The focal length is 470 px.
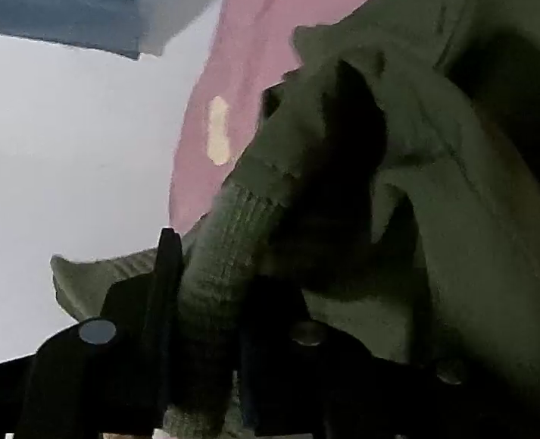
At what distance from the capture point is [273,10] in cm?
40.9

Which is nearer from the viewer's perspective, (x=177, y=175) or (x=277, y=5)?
(x=277, y=5)

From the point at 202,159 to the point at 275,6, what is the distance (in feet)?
1.230

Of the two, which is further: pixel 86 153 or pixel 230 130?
pixel 86 153

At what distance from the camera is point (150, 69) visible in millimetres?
1017

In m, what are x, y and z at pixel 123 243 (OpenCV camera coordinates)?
(-0.438, 0.081, 1.368)

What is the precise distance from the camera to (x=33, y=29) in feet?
2.501

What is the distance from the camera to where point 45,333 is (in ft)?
3.860

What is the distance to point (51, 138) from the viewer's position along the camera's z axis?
1265mm

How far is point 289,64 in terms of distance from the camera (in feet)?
1.240

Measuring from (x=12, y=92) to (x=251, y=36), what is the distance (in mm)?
873

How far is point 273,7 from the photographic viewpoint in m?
0.415

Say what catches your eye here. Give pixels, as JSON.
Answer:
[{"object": "jacket", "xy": [509, 107]}]

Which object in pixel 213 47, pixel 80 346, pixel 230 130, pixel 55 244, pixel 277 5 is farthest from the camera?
pixel 55 244

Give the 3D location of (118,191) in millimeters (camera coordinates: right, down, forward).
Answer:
(-472, -81, 1415)

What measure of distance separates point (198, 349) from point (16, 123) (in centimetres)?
132.7

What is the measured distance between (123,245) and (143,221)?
0.102m

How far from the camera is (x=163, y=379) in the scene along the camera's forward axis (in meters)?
0.078
